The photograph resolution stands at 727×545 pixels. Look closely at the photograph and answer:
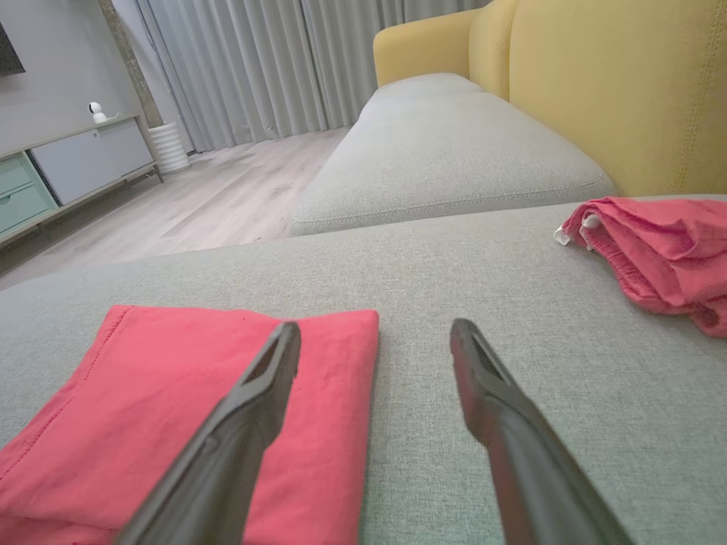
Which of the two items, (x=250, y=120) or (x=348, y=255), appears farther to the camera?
(x=250, y=120)

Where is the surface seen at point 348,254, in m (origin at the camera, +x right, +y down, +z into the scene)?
(-0.015, -0.017, 0.376)

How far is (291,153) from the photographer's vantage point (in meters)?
2.975

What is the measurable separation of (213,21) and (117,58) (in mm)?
884

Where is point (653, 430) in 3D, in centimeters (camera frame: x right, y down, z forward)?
(13.9, 7.5, 16.6)

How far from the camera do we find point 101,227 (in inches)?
85.64

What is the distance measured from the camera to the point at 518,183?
22.74 inches

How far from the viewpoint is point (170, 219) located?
6.618 ft

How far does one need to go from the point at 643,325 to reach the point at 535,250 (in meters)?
0.113

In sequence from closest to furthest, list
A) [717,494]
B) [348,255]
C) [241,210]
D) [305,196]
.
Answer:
[717,494], [348,255], [305,196], [241,210]

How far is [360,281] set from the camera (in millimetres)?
320

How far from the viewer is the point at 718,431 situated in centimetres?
16.0

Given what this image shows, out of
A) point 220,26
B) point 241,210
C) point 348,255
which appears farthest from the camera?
point 220,26

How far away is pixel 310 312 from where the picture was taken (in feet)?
0.954

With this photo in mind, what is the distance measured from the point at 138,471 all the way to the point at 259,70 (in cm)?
395.2

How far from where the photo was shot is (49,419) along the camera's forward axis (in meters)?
0.207

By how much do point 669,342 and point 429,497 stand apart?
16.8 cm

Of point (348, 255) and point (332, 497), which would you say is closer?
point (332, 497)

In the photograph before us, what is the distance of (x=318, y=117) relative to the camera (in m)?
3.643

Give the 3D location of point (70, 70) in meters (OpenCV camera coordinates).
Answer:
(-1.993, -1.377, 2.584)

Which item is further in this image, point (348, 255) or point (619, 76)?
point (619, 76)

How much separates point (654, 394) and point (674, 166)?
1.510 ft

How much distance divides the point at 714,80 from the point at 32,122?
309.3 cm
